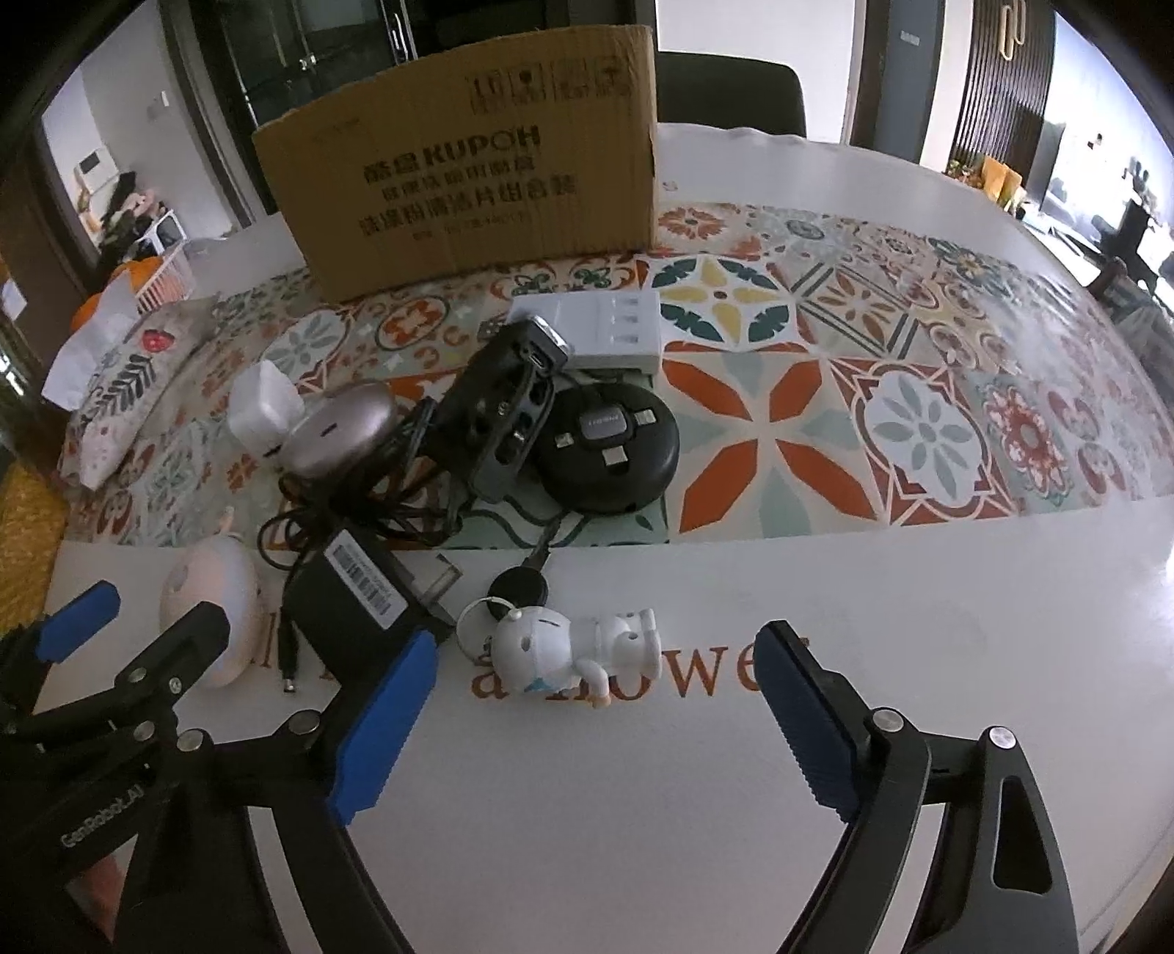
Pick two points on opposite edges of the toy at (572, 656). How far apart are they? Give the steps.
True size ≈ 5.0 cm
Opposite edges: (491, 655), (661, 659)
Apparent size = √((661 − 491)² + (659 − 655)²) = 170 px
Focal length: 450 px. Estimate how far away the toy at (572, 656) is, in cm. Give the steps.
Depth = focal length × true size ÷ apparent size = 450 × 5.0 ÷ 170 = 13.2 cm
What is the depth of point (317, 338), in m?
0.255
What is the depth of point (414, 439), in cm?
13.1
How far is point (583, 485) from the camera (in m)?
0.154
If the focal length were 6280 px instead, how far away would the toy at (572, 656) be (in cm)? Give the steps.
Depth = focal length × true size ÷ apparent size = 6280 × 5.0 ÷ 170 = 184.7 cm
